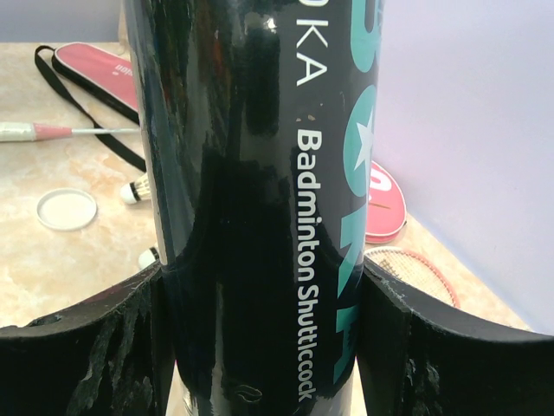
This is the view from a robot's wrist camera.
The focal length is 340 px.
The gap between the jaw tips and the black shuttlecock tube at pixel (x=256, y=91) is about 9.1 centimetres.
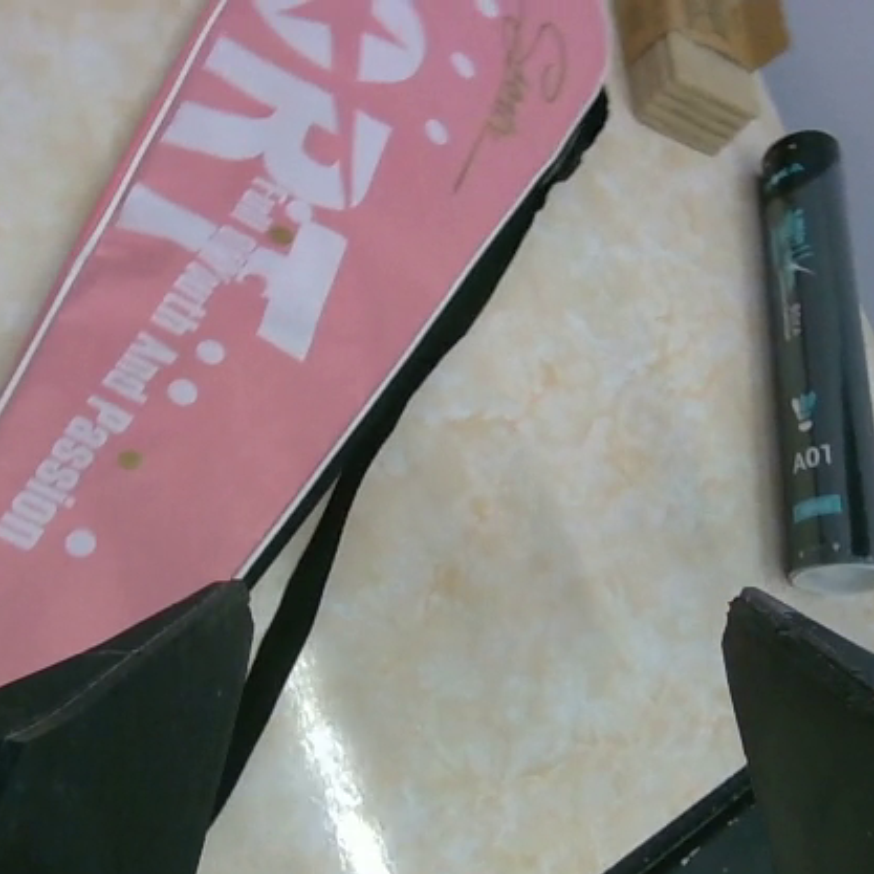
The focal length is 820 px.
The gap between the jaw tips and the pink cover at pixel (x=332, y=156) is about 36.5 centimetres.
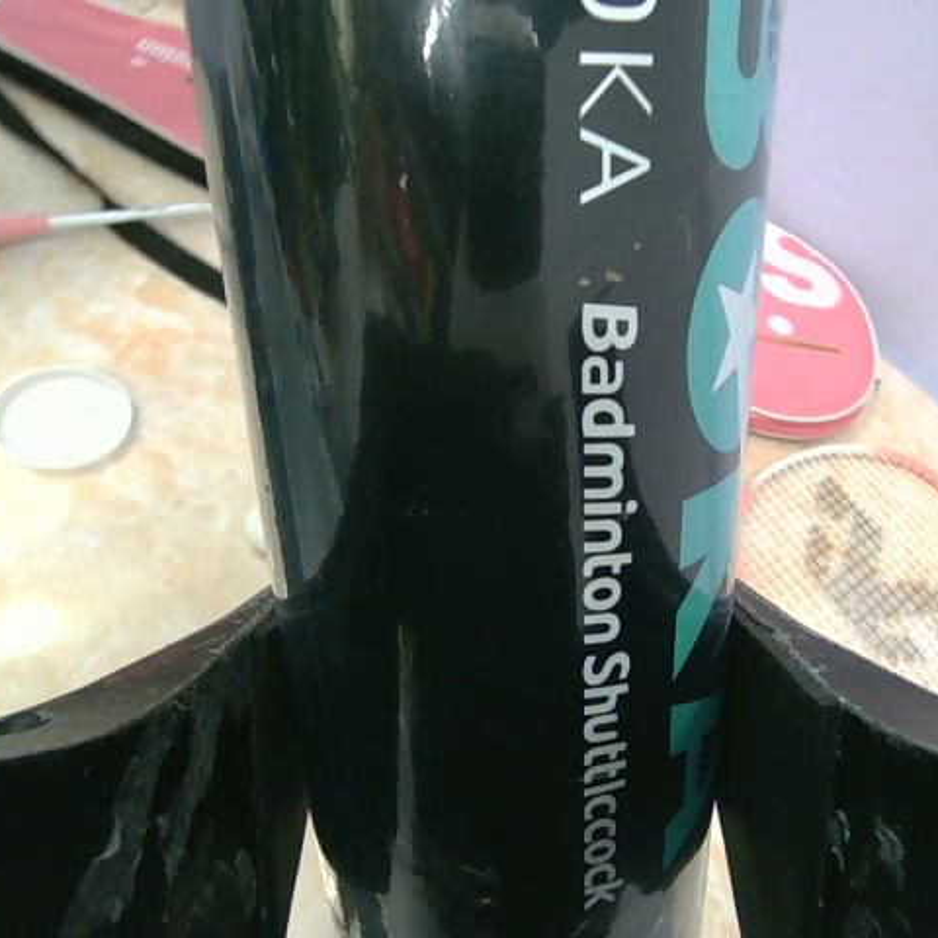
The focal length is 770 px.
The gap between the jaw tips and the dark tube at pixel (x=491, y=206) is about 9.1 centimetres.
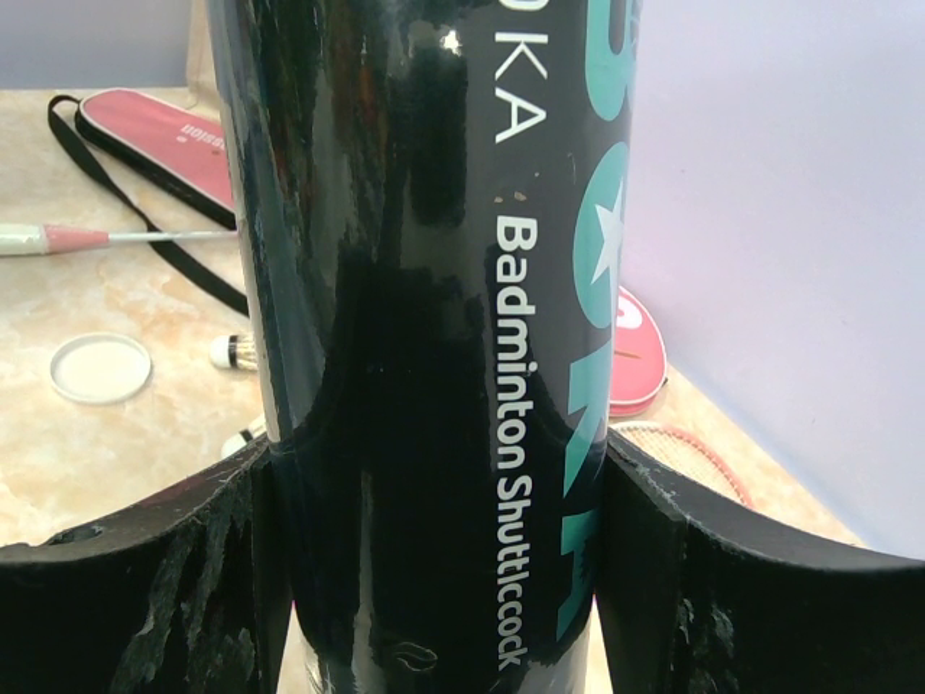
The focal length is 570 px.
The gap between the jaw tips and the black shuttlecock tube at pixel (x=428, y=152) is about 9.0 centimetres.
